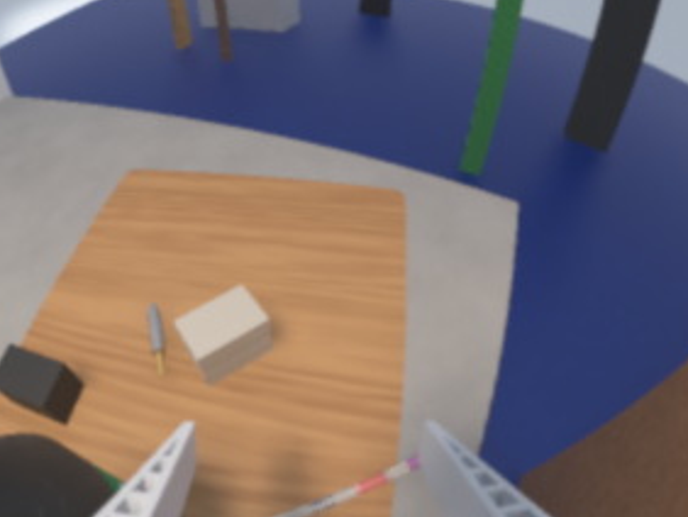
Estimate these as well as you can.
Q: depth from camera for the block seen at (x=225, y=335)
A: 23.1 centimeters.
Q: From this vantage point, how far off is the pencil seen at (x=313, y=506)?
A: 19.9 centimeters.
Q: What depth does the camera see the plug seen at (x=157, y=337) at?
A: 25.5 centimeters.
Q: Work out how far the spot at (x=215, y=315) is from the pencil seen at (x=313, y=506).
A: 12.3 centimeters.
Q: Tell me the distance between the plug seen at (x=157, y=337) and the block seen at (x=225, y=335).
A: 6.1 centimeters.
